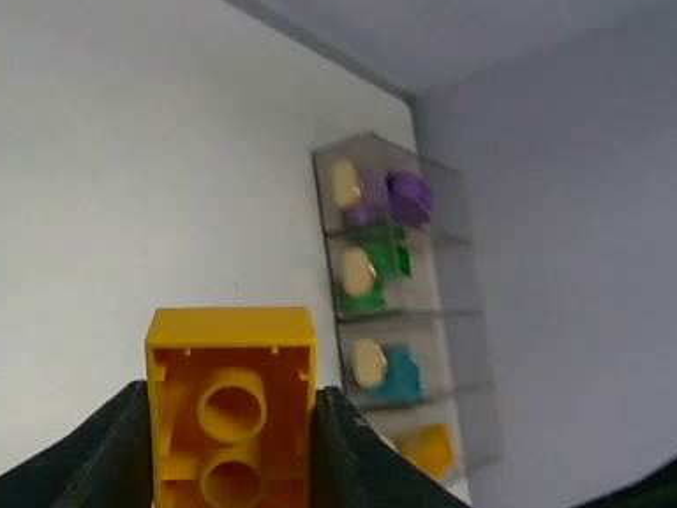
The containers at (402, 313) appears at a camera distance of 601 millimetres.
The depth of the orange lego at (230, 489) is 130 millimetres.
Along the camera's viewing axis, pixel (295, 152) is 622 millimetres out.
Pixel (674, 501) has a depth from the camera of 277 millimetres.
Pixel (18, 140) has a depth from the camera of 366 millimetres.
Pixel (171, 173) lies at roughly 471 millimetres from the camera.
The range offset of pixel (582, 358) beyond pixel (96, 353) is 430 millimetres.
In camera coordinates, pixel (649, 323) has a depth of 780 millimetres.
